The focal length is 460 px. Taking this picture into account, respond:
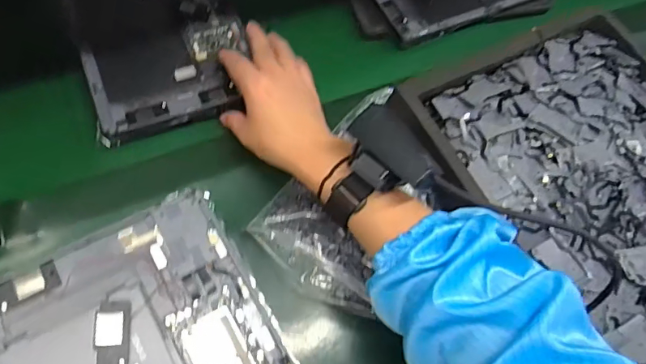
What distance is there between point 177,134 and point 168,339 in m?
0.22

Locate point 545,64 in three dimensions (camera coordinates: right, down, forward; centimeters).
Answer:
(22.0, -11.8, 50.1)

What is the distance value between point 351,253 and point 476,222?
0.402ft

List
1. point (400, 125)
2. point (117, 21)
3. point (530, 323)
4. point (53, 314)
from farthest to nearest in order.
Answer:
point (117, 21)
point (400, 125)
point (530, 323)
point (53, 314)

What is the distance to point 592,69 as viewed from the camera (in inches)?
20.30

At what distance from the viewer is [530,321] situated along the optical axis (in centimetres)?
29.1

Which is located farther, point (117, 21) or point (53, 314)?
point (117, 21)

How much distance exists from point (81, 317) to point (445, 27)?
0.48m

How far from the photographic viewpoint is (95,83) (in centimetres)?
42.5

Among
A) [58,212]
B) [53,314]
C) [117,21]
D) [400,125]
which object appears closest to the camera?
[53,314]

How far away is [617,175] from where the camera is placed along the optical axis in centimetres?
45.0

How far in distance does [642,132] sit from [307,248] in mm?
346

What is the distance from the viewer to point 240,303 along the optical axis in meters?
0.29

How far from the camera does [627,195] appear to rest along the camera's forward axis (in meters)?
0.44

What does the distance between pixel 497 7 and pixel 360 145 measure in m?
0.34

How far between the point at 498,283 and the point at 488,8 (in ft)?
1.27

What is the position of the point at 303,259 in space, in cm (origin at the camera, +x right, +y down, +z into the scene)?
(-2.0, 7.0, 41.1)

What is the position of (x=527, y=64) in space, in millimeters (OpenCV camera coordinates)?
(202, -118, 500)

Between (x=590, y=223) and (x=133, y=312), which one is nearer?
(x=133, y=312)

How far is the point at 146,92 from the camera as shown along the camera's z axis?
434 millimetres

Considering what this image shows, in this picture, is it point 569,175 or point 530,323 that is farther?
point 569,175

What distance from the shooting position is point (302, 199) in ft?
1.41

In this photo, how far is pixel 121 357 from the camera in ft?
0.85
